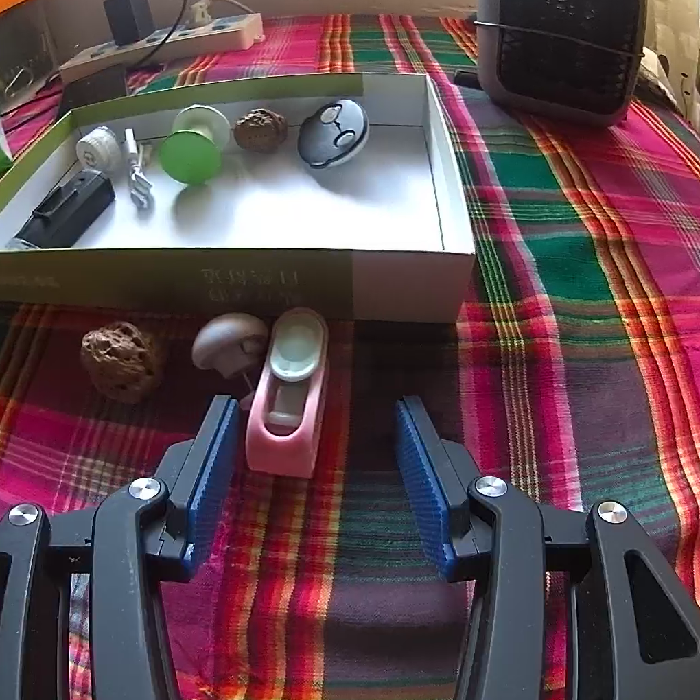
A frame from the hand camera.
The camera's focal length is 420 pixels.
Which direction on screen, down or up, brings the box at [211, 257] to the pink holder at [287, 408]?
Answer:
Down.
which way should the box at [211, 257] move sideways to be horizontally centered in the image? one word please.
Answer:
Right.
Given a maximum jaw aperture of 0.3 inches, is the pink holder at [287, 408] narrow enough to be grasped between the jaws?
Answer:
No.
